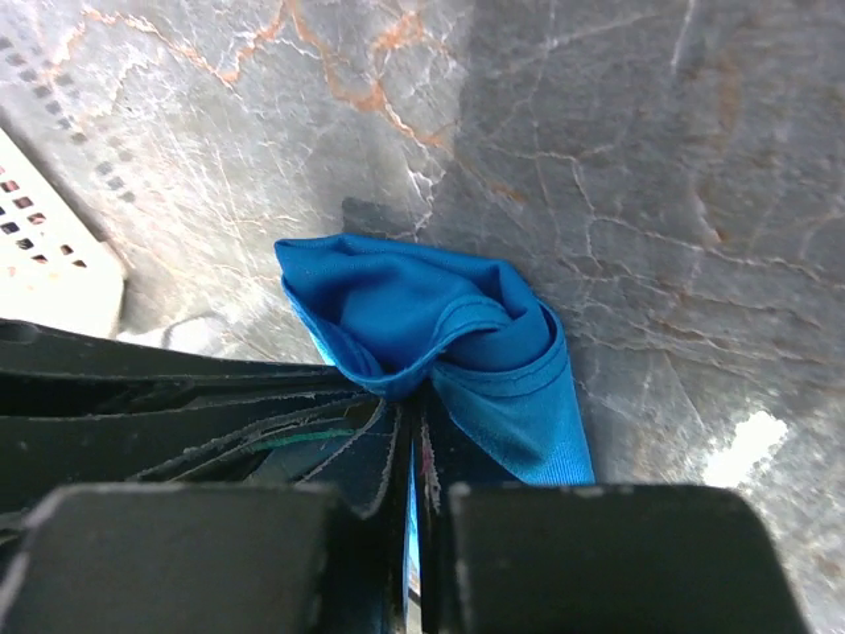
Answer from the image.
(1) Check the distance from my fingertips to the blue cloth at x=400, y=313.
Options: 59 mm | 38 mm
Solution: 38 mm
